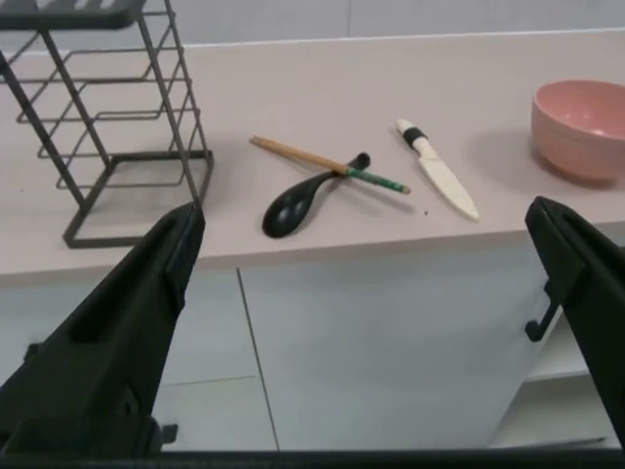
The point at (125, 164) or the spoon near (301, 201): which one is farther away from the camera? the point at (125, 164)
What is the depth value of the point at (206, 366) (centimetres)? 53.9 centimetres
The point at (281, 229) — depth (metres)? 0.406 metres
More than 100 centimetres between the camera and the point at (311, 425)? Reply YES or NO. NO
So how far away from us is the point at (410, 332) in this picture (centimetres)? 52.4 centimetres
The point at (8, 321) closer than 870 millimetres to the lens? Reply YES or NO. YES
